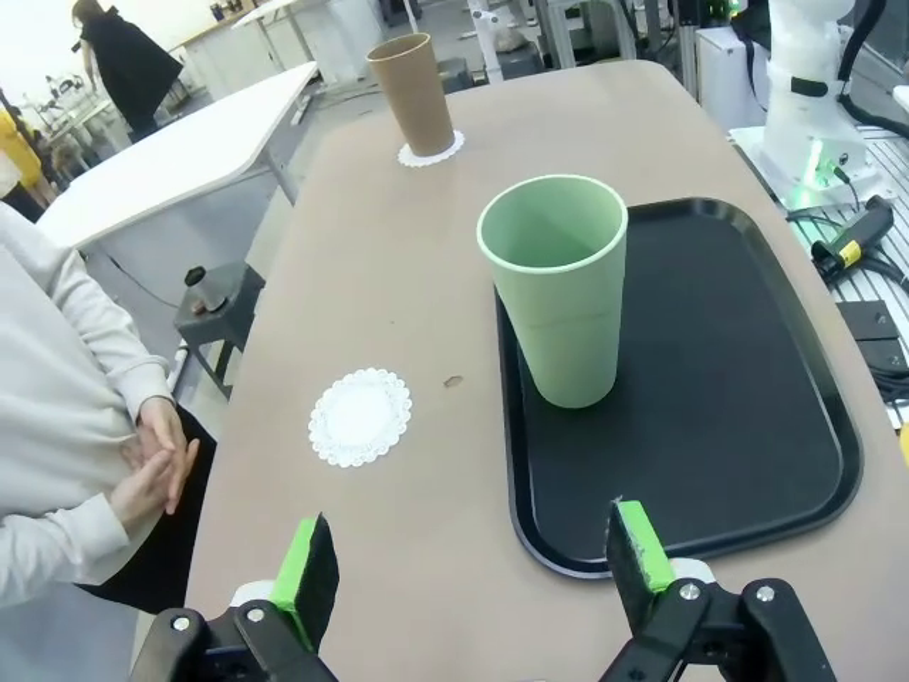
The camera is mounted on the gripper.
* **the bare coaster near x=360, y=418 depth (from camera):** 438 mm
